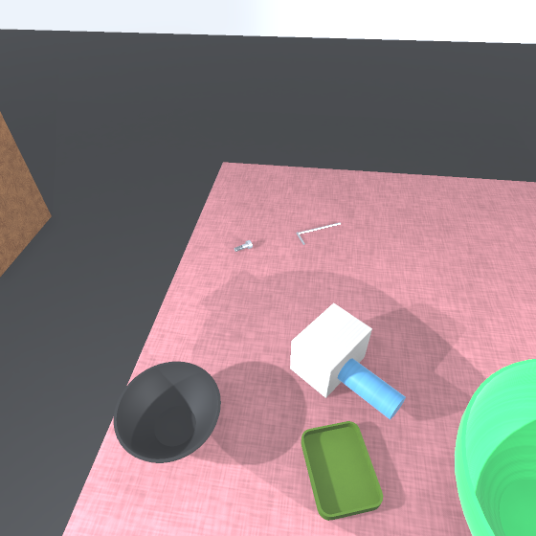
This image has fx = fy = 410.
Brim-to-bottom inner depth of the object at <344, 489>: 0.3 in
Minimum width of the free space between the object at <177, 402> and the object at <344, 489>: 3.0 in
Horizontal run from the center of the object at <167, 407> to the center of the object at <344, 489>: 6.0 in
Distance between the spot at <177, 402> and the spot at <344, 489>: 6.6 in
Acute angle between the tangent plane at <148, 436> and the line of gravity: 43 degrees
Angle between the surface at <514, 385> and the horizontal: 75 degrees
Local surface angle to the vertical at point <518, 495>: 90 degrees
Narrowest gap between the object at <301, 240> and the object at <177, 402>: 9.6 in
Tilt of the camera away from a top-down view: 45 degrees
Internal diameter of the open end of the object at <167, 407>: 3.4 in
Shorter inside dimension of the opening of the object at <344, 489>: 2.0 in
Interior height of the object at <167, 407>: 1.4 in
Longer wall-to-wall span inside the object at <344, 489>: 2.6 in
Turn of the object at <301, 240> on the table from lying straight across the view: 19 degrees
